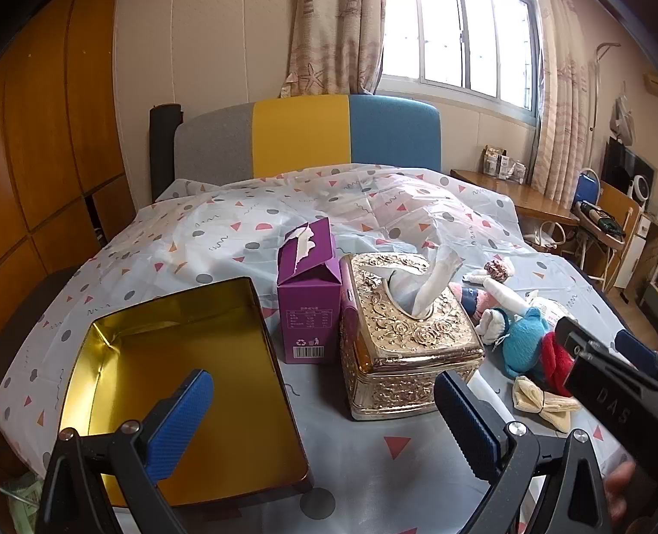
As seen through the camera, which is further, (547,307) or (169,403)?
(547,307)

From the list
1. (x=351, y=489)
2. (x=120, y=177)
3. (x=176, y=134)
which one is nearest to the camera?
(x=351, y=489)

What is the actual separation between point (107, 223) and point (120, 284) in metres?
0.974

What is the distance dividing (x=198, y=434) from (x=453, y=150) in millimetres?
1543

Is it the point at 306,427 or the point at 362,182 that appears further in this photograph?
the point at 362,182

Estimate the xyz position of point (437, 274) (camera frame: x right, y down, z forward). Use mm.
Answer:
(92, 5, 211)

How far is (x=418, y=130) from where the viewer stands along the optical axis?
942 millimetres

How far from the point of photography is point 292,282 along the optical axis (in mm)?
240

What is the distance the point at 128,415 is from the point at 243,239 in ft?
1.390

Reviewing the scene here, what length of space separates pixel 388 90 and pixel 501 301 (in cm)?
124.1

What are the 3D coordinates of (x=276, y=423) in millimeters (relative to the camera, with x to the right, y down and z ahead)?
(-53, 158, 231)

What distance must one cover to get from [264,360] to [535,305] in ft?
1.417

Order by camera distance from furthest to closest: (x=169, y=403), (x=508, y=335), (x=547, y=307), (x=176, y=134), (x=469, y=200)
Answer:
(x=176, y=134) > (x=469, y=200) > (x=547, y=307) > (x=508, y=335) > (x=169, y=403)

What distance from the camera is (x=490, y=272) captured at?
0.427 metres

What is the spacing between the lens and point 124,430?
0.053 metres

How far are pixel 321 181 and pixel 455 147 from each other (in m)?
0.861

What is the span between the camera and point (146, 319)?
1.079 feet

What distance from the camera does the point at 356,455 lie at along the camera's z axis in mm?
204

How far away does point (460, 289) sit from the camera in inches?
14.61

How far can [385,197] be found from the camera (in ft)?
2.312

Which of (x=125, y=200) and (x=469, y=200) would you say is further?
(x=125, y=200)

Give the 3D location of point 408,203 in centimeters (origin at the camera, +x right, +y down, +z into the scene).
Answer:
(20.1, -16.3, 63.9)

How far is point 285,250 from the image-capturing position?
0.281m
